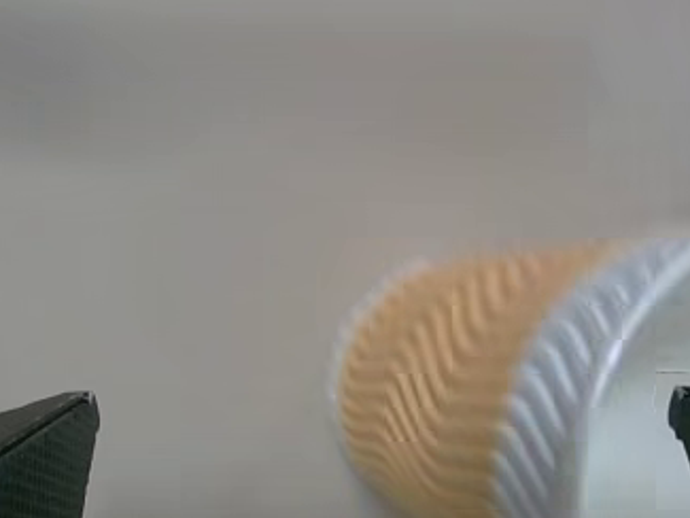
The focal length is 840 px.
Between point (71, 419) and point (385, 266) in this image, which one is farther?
point (385, 266)

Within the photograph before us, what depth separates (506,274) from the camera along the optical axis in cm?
15.3

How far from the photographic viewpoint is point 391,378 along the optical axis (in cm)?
17.0

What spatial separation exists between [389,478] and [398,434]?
1.8 cm

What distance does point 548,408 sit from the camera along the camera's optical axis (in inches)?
4.65

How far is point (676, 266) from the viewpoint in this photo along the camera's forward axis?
122mm

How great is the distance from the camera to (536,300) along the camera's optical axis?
134mm

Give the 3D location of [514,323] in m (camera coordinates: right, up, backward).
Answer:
(0.027, -0.011, -0.135)

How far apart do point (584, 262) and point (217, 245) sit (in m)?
0.079

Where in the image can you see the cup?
[633,470]

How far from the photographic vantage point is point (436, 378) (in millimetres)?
153

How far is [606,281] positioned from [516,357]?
17mm

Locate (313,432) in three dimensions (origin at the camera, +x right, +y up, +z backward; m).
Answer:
(-0.007, -0.040, -0.191)

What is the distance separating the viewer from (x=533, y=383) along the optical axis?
0.121m

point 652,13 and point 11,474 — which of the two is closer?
point 11,474

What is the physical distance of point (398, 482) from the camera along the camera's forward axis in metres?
0.170

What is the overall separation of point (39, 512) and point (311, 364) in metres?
0.113

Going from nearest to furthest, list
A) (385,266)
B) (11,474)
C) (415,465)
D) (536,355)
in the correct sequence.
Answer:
1. (11,474)
2. (536,355)
3. (415,465)
4. (385,266)
